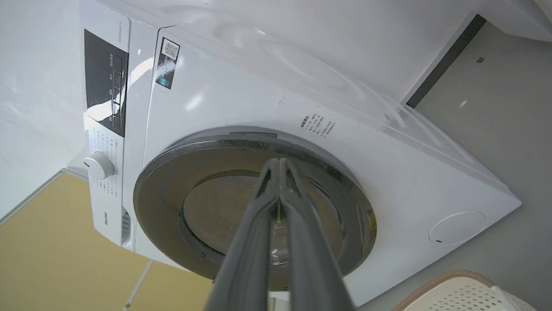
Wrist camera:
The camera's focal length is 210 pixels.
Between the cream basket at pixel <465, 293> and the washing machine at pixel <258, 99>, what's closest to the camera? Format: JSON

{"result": "washing machine"}

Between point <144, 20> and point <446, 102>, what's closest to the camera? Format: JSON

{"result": "point <144, 20>"}

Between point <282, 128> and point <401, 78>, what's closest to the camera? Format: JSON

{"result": "point <282, 128>"}

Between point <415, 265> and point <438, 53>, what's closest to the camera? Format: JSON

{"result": "point <415, 265>"}

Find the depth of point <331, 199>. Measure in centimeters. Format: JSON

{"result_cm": 36.5}

